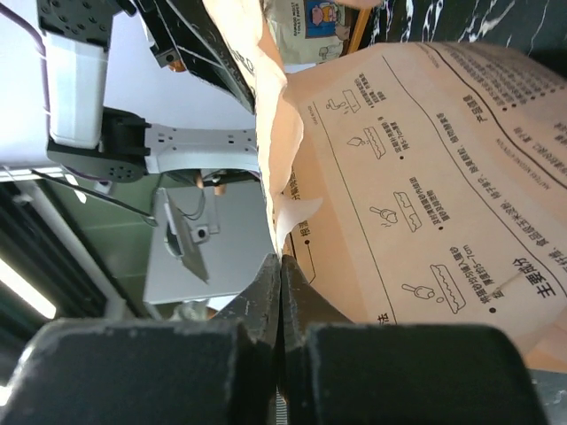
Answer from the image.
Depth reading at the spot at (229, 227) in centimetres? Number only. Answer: 195.3
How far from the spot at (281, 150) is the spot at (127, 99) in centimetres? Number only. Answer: 79.3
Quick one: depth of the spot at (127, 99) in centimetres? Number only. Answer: 79.3
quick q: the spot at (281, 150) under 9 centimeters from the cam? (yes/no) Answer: No.
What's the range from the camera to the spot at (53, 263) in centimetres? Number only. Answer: 250.7
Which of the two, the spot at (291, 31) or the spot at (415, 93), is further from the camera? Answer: spot at (291, 31)
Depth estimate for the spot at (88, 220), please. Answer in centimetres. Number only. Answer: 268.7
